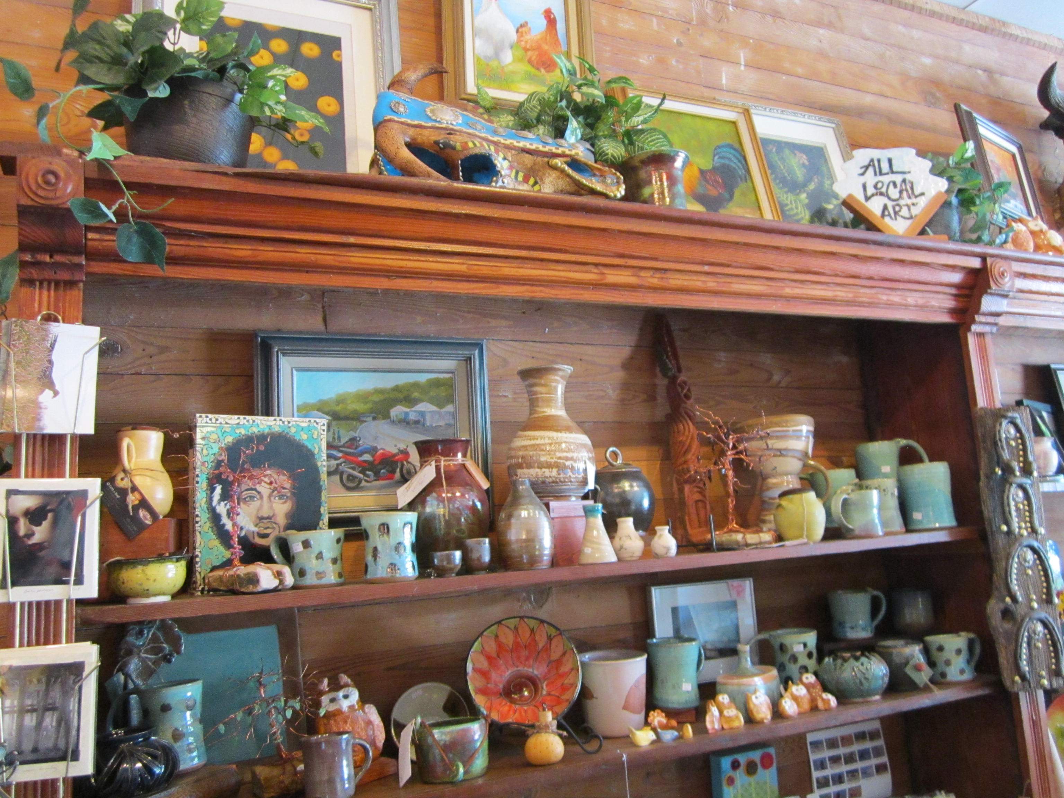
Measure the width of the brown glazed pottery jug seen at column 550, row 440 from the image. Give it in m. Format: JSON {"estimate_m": 0.13}
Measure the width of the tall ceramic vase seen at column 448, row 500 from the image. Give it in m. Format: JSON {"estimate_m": 0.12}
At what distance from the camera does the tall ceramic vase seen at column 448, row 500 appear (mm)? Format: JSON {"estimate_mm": 1902}
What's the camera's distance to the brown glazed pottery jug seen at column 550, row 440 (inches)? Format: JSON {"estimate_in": 78}
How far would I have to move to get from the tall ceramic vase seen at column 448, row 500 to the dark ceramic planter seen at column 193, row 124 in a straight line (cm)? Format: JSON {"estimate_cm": 68}
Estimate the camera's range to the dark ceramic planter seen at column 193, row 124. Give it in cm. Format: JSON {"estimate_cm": 170}
